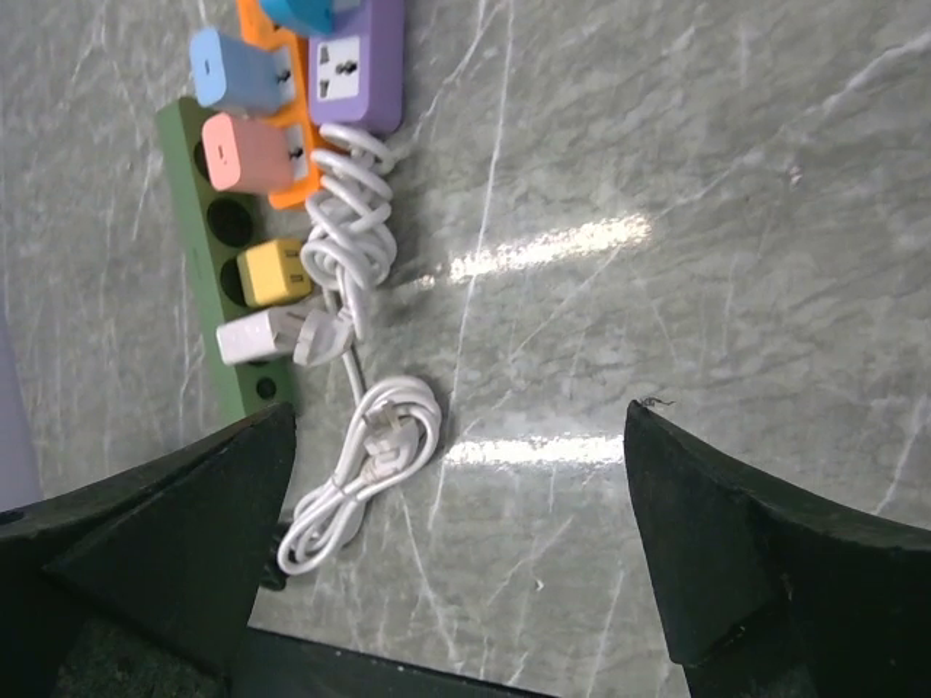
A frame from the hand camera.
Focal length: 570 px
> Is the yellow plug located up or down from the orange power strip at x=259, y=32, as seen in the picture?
down
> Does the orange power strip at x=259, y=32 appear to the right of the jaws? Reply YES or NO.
NO
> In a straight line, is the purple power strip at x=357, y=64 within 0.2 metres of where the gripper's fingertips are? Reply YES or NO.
NO
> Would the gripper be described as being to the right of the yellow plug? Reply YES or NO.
YES
